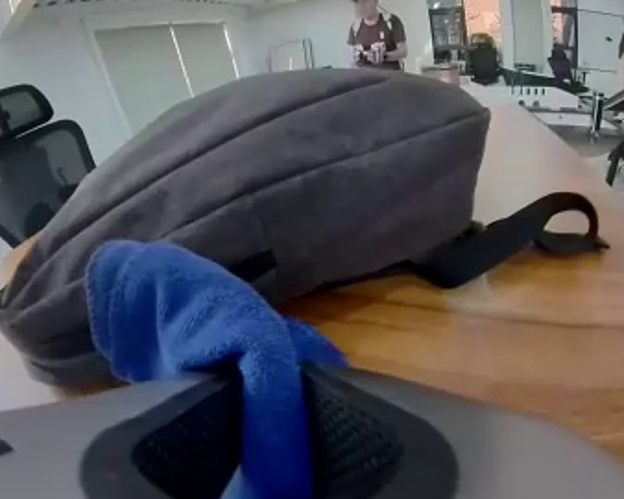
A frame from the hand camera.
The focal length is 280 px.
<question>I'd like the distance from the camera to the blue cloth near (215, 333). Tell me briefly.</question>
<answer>Looks like 0.095 metres.</answer>
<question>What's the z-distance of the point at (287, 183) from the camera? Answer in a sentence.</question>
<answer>I'd say 0.139 metres.</answer>
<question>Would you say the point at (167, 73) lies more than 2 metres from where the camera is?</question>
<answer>Yes.</answer>
